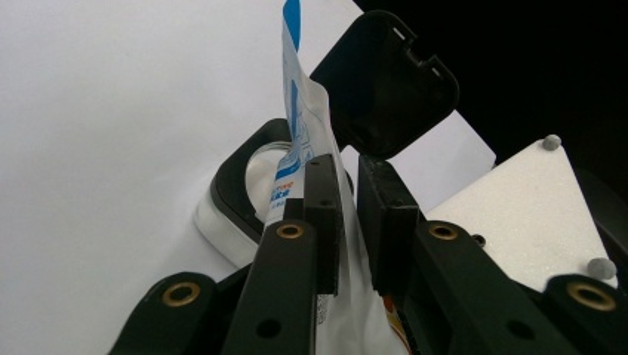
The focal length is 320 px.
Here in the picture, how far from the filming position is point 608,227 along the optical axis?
0.329m

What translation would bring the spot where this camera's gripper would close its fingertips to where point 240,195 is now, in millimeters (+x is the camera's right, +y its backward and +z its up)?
(-49, -61, -8)

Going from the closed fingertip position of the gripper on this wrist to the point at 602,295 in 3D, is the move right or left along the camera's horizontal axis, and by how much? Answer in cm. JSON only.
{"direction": "right", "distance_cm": 4.5}

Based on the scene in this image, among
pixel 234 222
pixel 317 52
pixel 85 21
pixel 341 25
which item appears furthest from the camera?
pixel 341 25

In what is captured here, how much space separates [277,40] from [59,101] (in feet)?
0.676

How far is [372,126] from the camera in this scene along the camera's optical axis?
0.199 m

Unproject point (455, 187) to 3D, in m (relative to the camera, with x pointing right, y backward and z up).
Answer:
(0.173, -0.392, -0.011)

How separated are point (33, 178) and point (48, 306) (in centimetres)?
7.9

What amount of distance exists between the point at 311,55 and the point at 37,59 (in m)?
0.240

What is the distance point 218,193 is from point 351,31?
11.3 cm

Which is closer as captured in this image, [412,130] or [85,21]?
[412,130]

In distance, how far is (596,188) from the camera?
358mm

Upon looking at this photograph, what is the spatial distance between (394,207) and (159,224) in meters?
0.194

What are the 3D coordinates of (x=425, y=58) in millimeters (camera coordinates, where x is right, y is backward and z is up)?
(60, -172, 64)

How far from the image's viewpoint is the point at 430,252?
0.221ft

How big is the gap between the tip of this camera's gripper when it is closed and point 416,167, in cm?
28.2

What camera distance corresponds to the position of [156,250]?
0.216m

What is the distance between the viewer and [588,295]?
2.41 inches

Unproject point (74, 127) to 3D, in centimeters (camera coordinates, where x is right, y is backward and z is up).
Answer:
(-16.5, -22.0, 3.4)

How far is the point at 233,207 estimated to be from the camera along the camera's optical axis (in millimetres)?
169

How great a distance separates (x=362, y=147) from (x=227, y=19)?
0.213m

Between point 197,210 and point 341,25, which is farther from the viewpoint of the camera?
point 341,25

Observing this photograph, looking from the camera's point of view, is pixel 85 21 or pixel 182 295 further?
pixel 85 21

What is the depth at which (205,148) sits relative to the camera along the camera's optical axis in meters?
0.260

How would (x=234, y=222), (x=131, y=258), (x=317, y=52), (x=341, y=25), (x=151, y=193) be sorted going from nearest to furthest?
1. (x=234, y=222)
2. (x=131, y=258)
3. (x=151, y=193)
4. (x=317, y=52)
5. (x=341, y=25)

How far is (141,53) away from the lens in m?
0.264

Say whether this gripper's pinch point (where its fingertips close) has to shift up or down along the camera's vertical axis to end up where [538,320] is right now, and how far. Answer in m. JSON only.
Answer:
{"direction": "down", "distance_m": 0.021}
